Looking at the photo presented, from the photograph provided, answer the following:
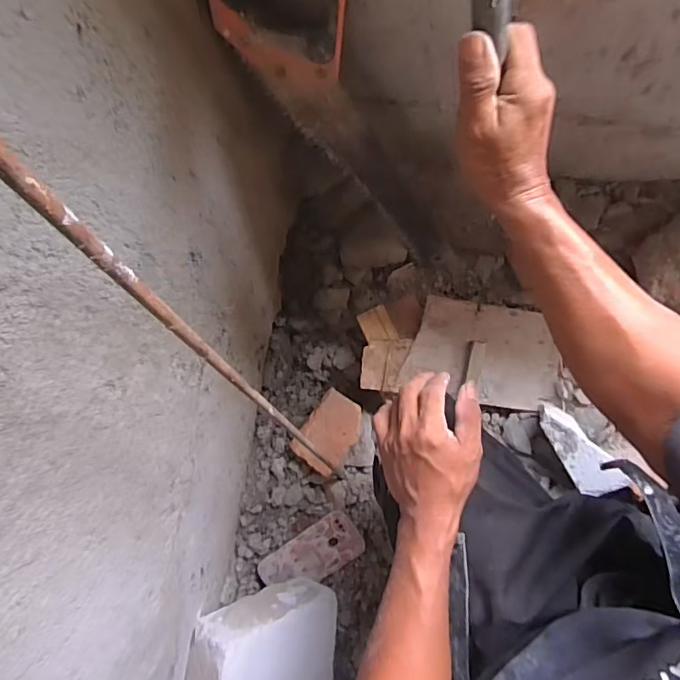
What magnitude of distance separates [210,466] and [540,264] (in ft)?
1.41

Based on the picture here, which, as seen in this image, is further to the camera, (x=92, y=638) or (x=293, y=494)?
(x=293, y=494)

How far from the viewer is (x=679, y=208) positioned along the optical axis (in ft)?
2.29

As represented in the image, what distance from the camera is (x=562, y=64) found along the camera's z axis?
49.0 cm

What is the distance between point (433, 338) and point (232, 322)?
0.30 m

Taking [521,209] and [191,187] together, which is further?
[191,187]

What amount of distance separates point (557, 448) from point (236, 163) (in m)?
0.56

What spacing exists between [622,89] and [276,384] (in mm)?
579

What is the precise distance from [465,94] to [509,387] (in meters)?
0.52

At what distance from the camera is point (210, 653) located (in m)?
0.60

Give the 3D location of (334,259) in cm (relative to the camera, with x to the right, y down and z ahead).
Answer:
(-0.9, -13.0, 81.2)

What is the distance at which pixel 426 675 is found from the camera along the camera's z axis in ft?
1.29

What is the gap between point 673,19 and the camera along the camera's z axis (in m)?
0.41

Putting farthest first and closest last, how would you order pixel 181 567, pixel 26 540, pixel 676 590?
pixel 181 567
pixel 676 590
pixel 26 540

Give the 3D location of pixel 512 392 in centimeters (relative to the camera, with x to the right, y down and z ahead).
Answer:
(25.9, 7.8, 75.8)

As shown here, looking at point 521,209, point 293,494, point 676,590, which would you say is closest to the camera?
point 521,209

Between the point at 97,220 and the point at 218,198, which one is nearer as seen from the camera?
the point at 97,220

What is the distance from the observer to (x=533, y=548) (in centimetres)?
46.0

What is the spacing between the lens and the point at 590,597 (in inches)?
18.72

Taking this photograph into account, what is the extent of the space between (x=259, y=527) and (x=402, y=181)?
1.787ft

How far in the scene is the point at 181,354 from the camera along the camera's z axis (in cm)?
48.4

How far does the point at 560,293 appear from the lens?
36.6 cm

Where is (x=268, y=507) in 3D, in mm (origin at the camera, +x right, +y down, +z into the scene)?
(-110, 257, 778)
